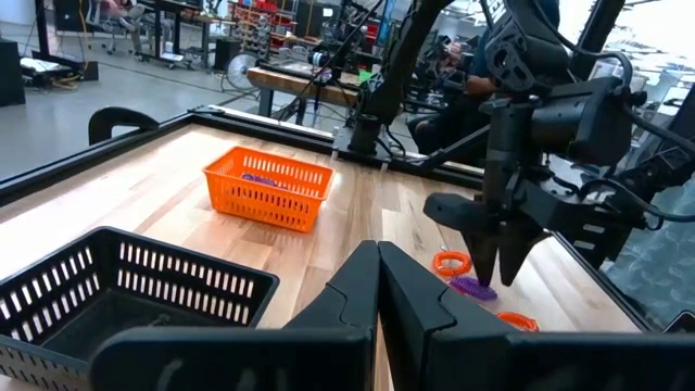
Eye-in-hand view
1. Mirror this picture across its vertical midline: is the black basket at (119, 281) now right or left of centre?
a) right b) left
a
2. Turn this picture through a half turn: is the black basket at (119, 281) then on the right or left of it?
a) right b) left
a
